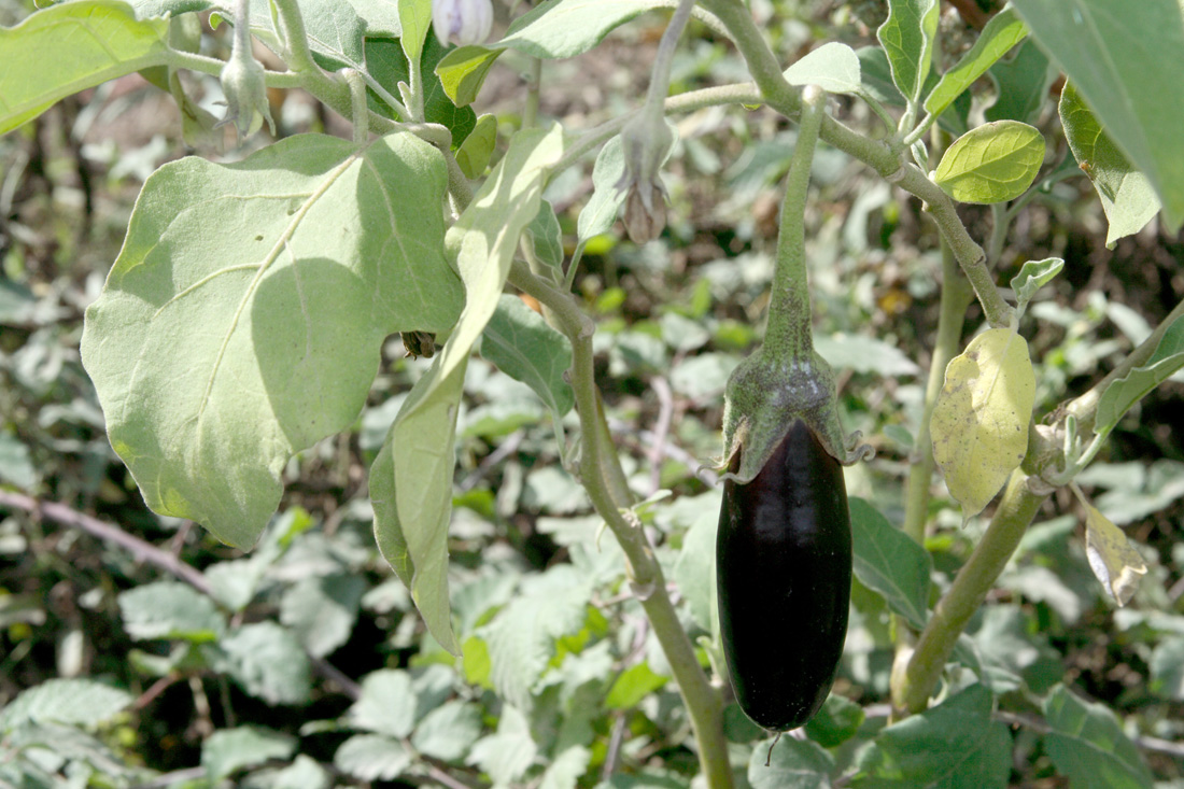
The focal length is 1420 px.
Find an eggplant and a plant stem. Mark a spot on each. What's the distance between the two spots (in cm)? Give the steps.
Eggplant: at (785, 580), depth ≈ 51.2 cm
Plant stem: at (792, 248), depth ≈ 47.4 cm
Offset across the image ≈ 11.6 cm
Depth offset = 51.2 - 47.4 = 3.8 cm
Straight-line distance = sqrt(offset across the image^2 + depth offset^2) = sqrt(11.6^2 + 3.8^2) = 12.2 cm
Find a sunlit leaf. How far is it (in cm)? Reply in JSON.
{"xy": [263, 314], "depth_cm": 48.4}
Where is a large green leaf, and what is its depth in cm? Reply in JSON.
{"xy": [441, 383], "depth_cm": 42.7}
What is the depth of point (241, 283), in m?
0.49
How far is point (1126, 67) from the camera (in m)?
0.38
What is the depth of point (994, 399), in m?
0.52
